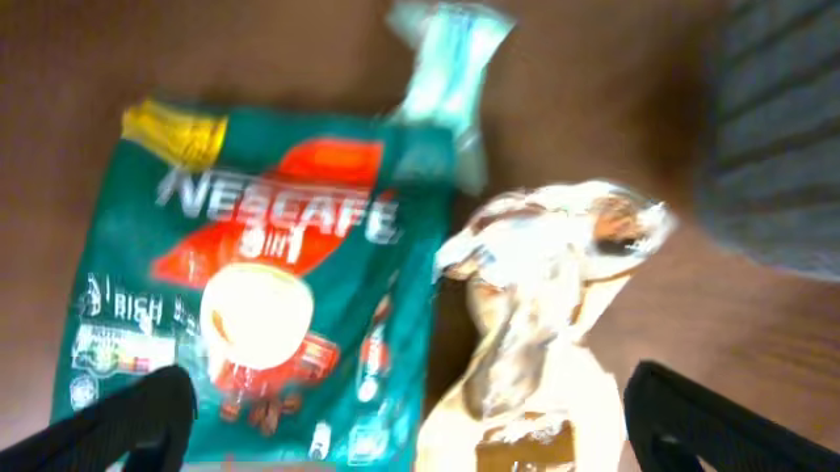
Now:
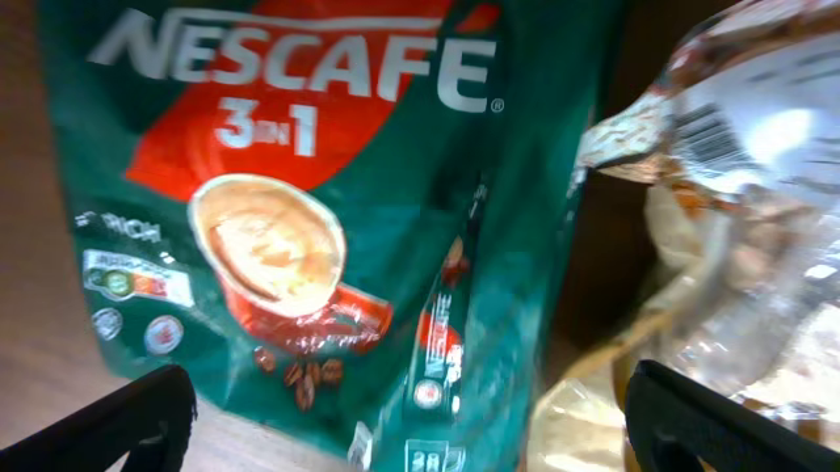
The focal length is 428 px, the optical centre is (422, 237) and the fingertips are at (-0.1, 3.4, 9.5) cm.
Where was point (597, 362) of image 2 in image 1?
[453, 392]
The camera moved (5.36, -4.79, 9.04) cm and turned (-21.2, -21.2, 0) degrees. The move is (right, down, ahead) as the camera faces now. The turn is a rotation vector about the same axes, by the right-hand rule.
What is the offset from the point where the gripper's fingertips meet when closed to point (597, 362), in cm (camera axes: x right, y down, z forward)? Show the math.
Same point in image 1: (453, 392)
Lens distortion: small
Without the rotation = (453, 392) rotated by (21.2, 21.2, 0) degrees = (619, 232)
Disparity in y = 232 - 362 = -130 px
Pixels from centre = 232 - 237 = -5 px
Depth = (focal length · move down - pixels from centre · move ahead) / disparity = (428 · (-4.79) - (-5) · 9.04) / (-130) = (-2050.12 - (-45.2)) / (-130) = -2004.92 / (-130) = 15.4 cm
Right of the camera = (x - centre x) · depth / focal length = (597 - 422) · 15.4 / 428 = 6.3 cm
Down from the camera = (y - centre y) · depth / focal length = (362 - 237) · 15.4 / 428 = 4.5 cm
Offset = (right, down, depth) - fingertips = (6.3, 4.5, 15.4) - (-0.1, 3.4, 9.5) = (6.4, 1.1, 5.9) cm
Is that point where the fingertips would close? no
